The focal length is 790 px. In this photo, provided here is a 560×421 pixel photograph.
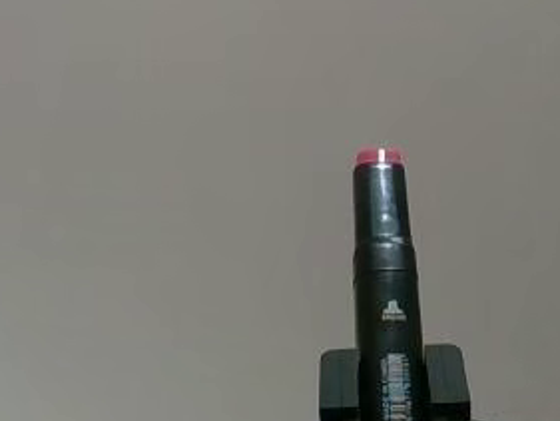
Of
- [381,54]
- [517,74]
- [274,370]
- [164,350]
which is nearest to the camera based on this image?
[517,74]

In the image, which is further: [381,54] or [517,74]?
[381,54]

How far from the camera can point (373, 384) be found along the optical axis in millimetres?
147

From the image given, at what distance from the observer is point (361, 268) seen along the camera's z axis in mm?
161

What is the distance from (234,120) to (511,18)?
136 mm

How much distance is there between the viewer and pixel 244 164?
0.366 m

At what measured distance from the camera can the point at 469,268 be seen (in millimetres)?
314

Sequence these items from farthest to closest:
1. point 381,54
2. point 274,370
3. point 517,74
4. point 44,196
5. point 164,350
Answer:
point 44,196, point 164,350, point 274,370, point 381,54, point 517,74

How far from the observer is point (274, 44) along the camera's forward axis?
35.3 cm

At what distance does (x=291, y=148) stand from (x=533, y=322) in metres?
0.128

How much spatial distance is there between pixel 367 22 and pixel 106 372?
8.72 inches

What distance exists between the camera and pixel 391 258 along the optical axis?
0.523 feet

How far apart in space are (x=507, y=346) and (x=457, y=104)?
9.8 cm

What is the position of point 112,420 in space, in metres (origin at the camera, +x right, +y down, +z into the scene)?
(-0.083, 0.104, 0.417)

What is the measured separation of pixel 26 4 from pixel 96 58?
57 millimetres

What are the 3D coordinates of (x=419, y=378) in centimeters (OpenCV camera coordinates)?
(2.6, 3.1, 14.7)

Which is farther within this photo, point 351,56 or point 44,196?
point 44,196

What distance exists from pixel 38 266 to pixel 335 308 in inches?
6.95

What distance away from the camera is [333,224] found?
0.345 meters

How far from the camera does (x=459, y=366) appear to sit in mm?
148

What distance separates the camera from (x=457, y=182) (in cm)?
31.3

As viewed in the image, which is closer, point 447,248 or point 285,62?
point 447,248

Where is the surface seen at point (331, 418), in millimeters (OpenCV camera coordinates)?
(10, 38, 147)
